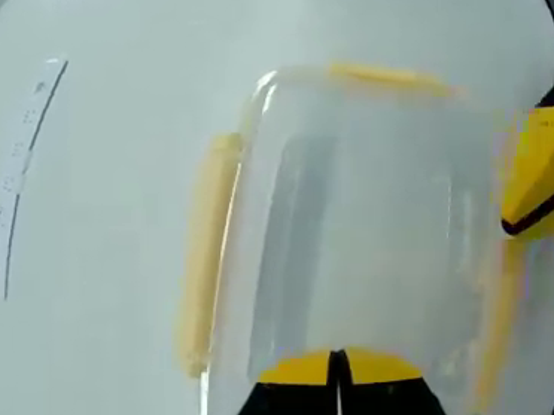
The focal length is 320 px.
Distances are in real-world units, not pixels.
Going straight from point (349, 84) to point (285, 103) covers 2 in.
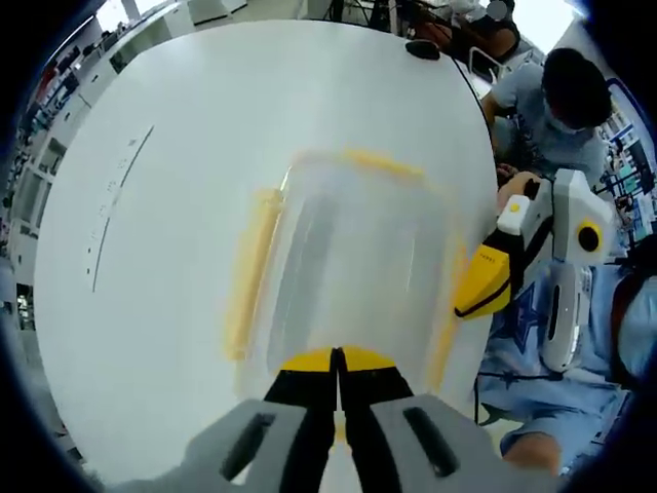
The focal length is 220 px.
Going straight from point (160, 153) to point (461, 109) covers 20 in.
